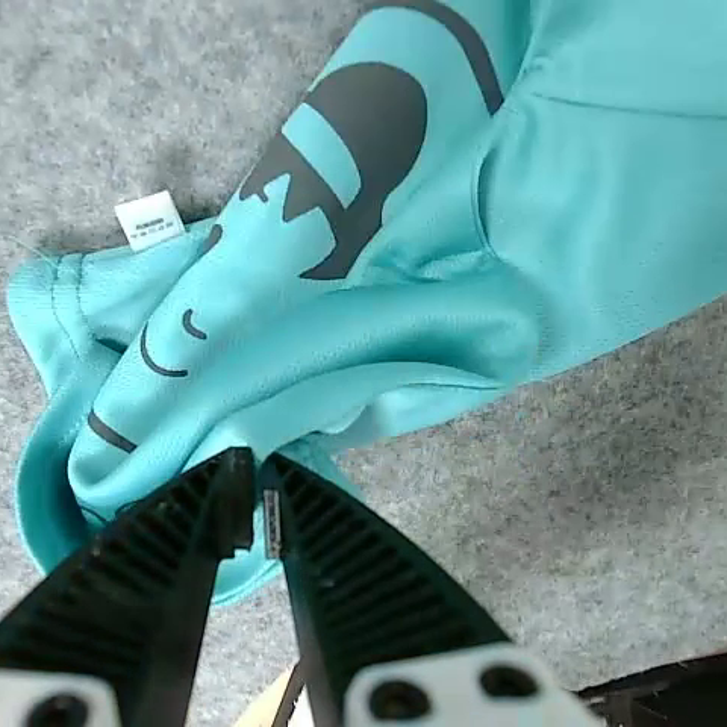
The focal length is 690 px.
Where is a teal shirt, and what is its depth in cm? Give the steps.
Pixel: (503, 188)
Endpoints: (312, 83), (470, 408)
Apparent span = √((470 − 312)² + (408 − 83)²) = 361 px
Real span ≈ 9.3 cm
Depth = focal length × real span ÷ apparent span = 690 × 9.3 ÷ 361 = 17.8 cm
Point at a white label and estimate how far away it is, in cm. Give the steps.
Pixel: (150, 220)
Endpoints: (123, 230), (174, 209)
Apparent span = √((174 − 123)² + (230 − 209)²) = 55 px
Real span ≈ 1.5 cm
Depth = focal length × real span ÷ apparent span = 690 × 1.5 ÷ 55 = 18.8 cm
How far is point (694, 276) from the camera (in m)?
0.173
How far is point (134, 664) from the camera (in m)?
0.083
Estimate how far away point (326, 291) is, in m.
0.173
